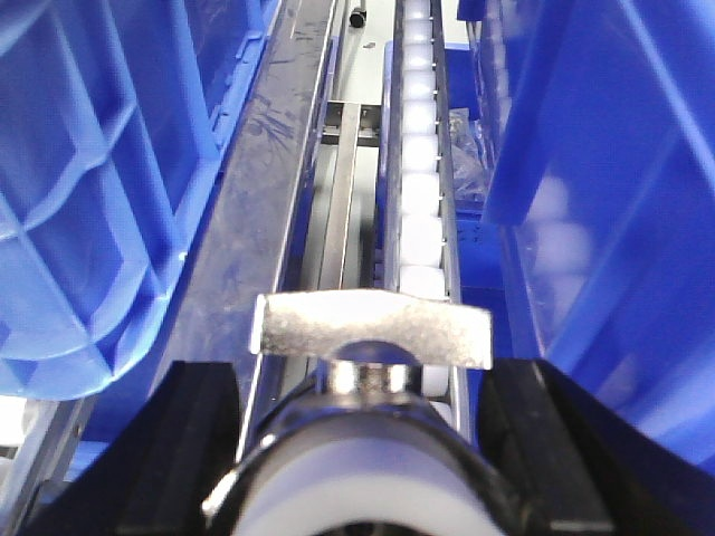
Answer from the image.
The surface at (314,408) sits 9.9 centimetres from the camera.
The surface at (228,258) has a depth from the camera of 26.0 centimetres.
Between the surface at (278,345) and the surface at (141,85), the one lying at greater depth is the surface at (141,85).
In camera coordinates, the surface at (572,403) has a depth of 9.6 centimetres.
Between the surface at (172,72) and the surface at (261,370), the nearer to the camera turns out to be the surface at (261,370).
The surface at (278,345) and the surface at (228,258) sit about 16.1 centimetres from each other.
